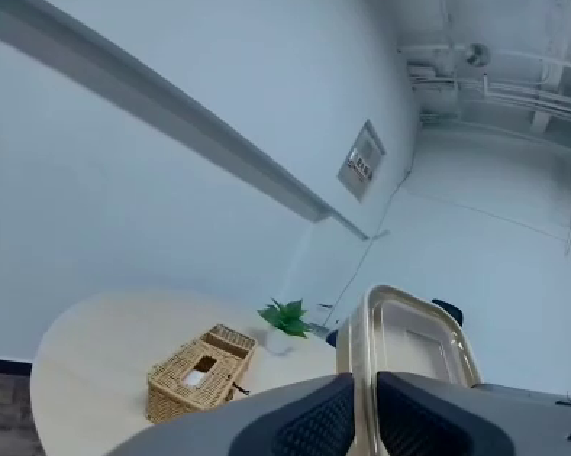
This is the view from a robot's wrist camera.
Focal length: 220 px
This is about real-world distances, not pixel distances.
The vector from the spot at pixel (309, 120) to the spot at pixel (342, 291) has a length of one hundred forty-nine centimetres.
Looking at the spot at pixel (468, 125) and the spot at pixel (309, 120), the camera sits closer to the spot at pixel (309, 120).
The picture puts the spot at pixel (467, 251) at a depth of one hundred thirty-nine centimetres.
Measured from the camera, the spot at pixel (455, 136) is one hundred seventy-eight centimetres away.
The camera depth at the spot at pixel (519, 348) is eighty-four centimetres.
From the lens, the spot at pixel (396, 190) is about two hundred four centimetres away.
